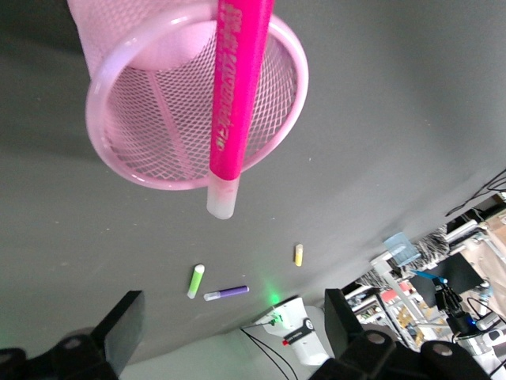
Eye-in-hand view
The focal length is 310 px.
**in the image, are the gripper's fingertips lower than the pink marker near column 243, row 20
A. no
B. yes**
B.

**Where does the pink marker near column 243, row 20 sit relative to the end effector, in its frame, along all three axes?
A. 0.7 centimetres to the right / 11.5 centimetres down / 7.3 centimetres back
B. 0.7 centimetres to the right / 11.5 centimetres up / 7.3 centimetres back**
B.

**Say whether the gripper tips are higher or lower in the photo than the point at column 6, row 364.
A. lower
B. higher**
B.

